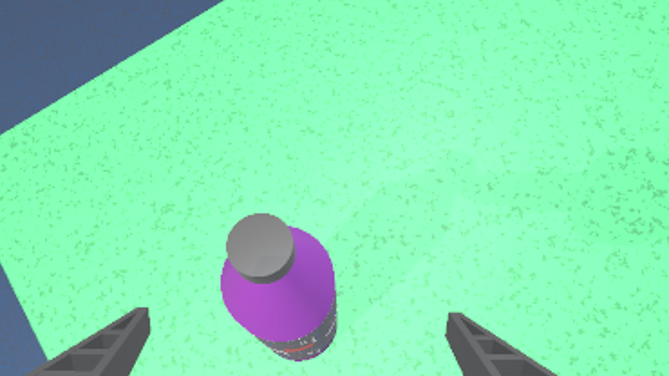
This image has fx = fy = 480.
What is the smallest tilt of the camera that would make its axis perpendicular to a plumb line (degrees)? 64
